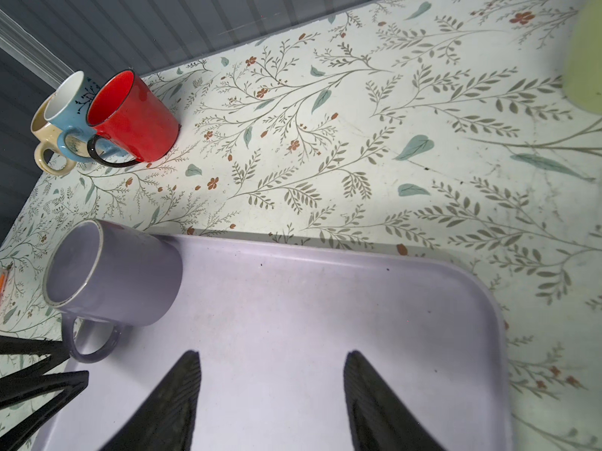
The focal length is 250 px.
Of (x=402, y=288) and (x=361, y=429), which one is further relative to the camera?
(x=402, y=288)

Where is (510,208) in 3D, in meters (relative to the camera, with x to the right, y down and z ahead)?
(0.141, -0.011, 0.190)

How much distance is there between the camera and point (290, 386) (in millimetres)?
190

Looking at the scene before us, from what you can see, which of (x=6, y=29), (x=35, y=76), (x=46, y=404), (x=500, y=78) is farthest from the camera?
(x=35, y=76)

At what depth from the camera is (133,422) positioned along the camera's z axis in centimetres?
5.9

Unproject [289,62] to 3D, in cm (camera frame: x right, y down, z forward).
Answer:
(-1.8, -20.4, 33.2)

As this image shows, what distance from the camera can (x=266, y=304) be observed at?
218 mm

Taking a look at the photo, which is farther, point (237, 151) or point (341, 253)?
point (237, 151)

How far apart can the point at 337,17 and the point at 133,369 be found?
45.3 centimetres

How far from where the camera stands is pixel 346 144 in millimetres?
255

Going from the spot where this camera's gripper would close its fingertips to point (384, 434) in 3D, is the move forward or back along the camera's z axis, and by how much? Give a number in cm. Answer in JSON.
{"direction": "back", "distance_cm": 2.7}

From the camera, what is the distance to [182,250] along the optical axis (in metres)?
0.27

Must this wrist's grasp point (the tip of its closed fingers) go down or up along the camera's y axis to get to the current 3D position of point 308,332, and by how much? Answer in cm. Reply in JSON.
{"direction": "down", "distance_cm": 2.9}

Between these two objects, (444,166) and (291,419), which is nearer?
(291,419)

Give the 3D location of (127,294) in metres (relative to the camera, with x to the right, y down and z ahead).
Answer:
(-0.151, 0.056, 0.206)

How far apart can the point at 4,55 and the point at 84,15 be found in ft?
0.81

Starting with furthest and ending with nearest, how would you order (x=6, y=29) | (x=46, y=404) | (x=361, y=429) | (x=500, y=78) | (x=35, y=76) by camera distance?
(x=35, y=76) → (x=6, y=29) → (x=500, y=78) → (x=46, y=404) → (x=361, y=429)

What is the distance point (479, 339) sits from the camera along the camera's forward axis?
0.547 feet

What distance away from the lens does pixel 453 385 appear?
16.3 cm

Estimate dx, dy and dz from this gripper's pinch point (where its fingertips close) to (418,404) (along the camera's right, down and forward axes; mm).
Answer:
(82, 53, 70)

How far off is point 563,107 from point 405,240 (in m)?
0.14

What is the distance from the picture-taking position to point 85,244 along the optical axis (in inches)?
7.85

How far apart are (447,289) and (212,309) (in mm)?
191

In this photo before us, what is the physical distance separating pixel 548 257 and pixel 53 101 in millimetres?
577

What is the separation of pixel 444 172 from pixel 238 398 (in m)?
0.23

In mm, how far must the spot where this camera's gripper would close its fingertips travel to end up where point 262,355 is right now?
122

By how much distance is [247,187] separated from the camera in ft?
0.91
